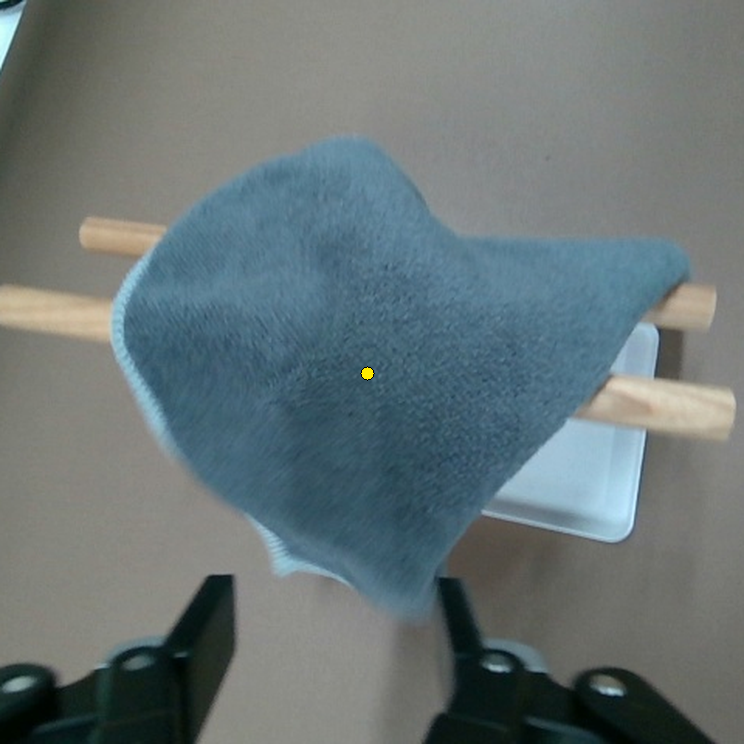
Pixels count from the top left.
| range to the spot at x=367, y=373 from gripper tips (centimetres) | 6.5 |
